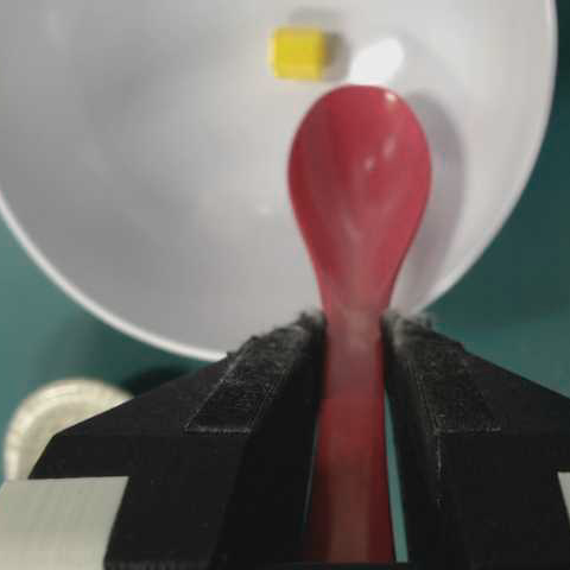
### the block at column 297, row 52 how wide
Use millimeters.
17 millimeters

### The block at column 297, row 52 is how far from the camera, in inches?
8.5 inches

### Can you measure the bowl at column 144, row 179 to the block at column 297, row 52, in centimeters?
5.8 centimeters

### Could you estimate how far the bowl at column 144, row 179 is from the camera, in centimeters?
22.5 centimeters

